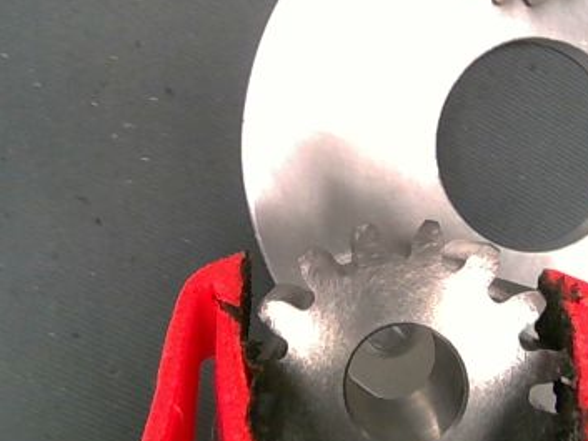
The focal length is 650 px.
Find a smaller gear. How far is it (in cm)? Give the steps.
Pixel: (420, 401)
Opposite edges: (260, 370), (558, 370)
Apparent span = 558 - 260 = 298 px
True span ≈ 3.6 cm
Distance = focal length × true span / apparent span = 650 × 3.6 / 298 = 7.9 cm
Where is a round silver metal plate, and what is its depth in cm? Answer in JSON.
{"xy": [375, 29], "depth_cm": 15.1}
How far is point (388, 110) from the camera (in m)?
0.151
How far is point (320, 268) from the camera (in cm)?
8.0
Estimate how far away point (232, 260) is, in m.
0.085
